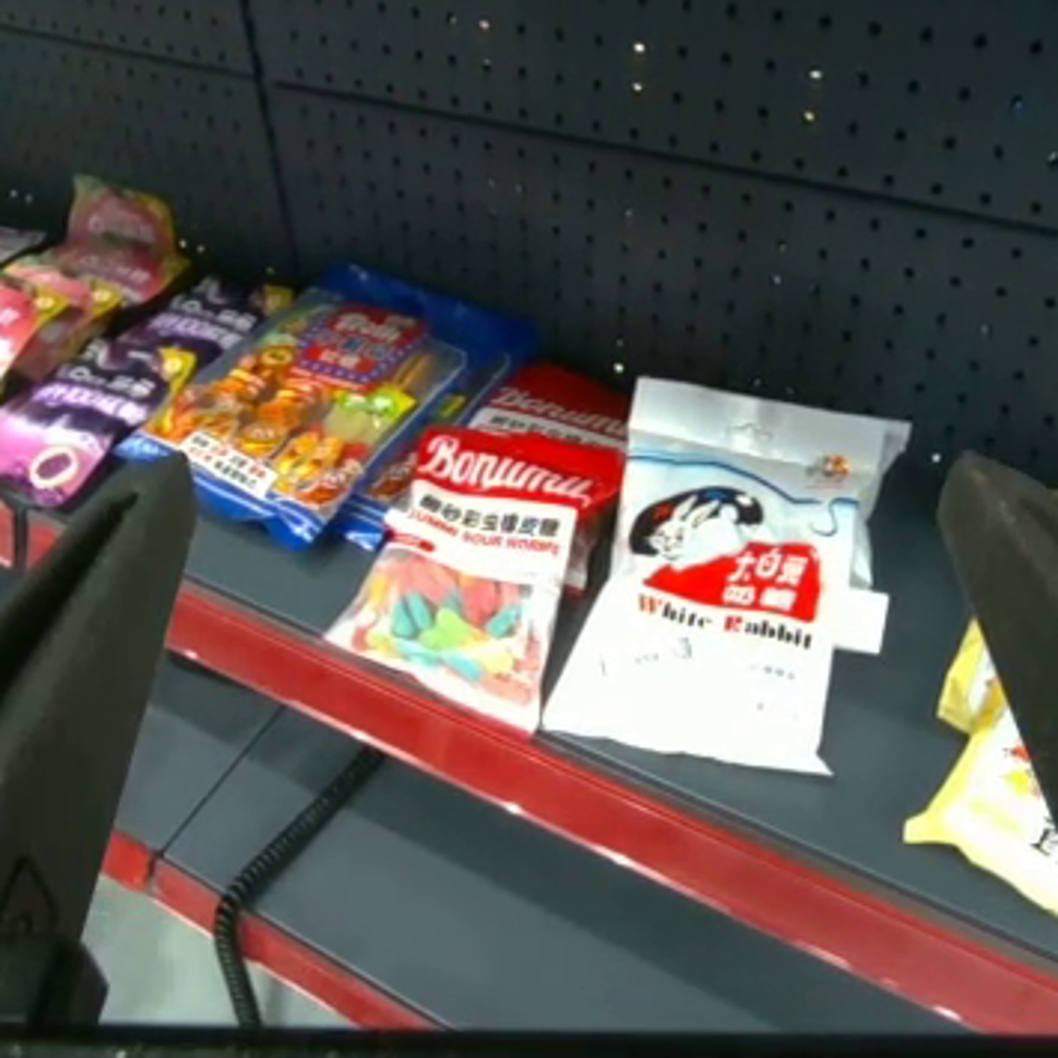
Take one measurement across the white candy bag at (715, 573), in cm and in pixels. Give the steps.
Real size ≈ 14.3 cm
Opposite edges: (612, 554), (887, 607)
Size in pixels = √((887 - 612)² + (607 - 554)²) = 280 px
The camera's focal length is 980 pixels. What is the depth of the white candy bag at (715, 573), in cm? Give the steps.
Distance = focal length · real size / size in pixels = 980 · 14.3 / 280 = 50.0 cm
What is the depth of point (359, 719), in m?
0.536
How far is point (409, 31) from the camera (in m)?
0.595
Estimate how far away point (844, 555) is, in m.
0.509
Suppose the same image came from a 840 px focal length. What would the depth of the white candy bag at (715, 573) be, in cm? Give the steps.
Distance = focal length · real size / size in pixels = 840 · 14.3 / 280 = 42.9 cm
